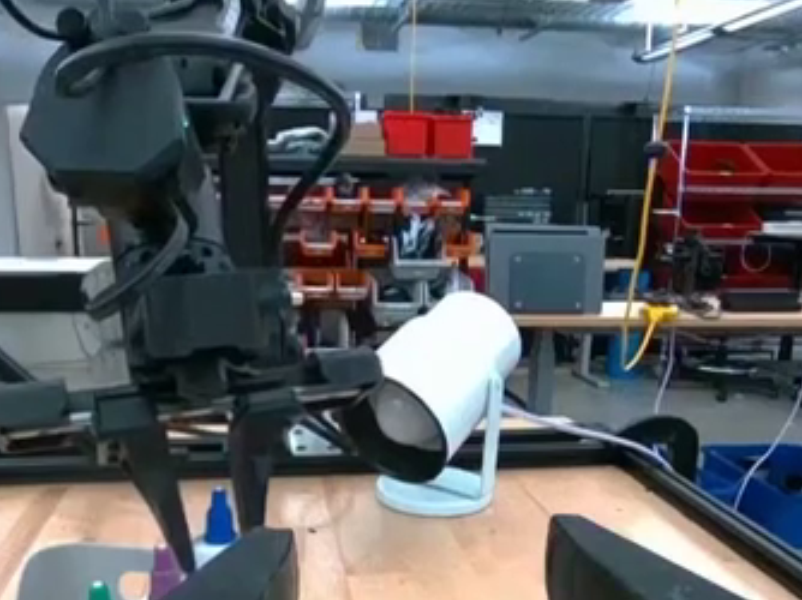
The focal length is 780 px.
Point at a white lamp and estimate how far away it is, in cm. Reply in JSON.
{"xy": [450, 356], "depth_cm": 58.7}
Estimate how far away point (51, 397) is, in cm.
34.4
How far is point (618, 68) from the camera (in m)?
4.487
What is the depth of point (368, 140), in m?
2.041
